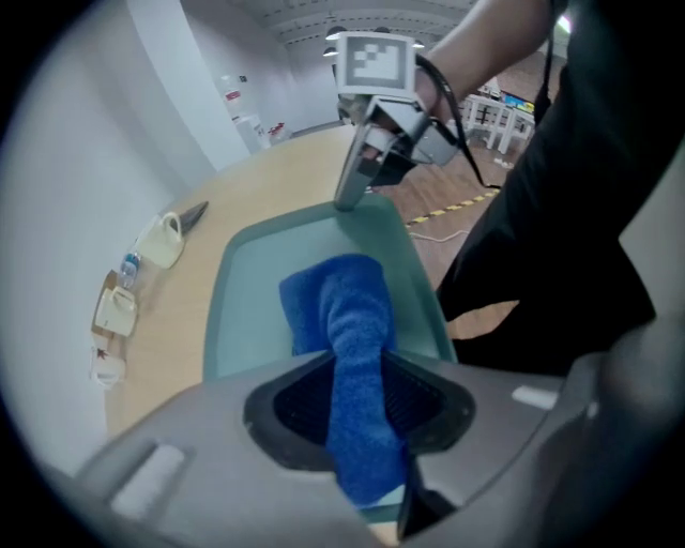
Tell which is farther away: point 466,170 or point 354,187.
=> point 466,170
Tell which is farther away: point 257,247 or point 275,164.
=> point 275,164
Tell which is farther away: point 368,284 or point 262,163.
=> point 262,163
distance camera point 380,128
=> 4.8 in
